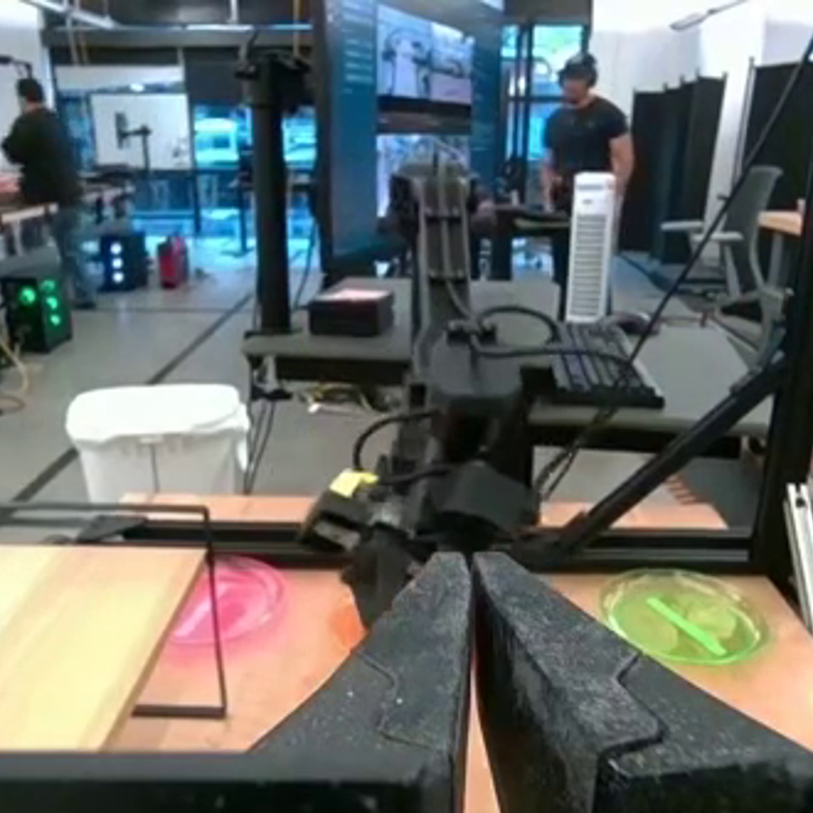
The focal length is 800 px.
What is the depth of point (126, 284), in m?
5.527
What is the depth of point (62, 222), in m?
4.808
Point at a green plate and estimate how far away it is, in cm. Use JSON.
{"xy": [678, 614], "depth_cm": 75.8}
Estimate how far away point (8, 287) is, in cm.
448.5
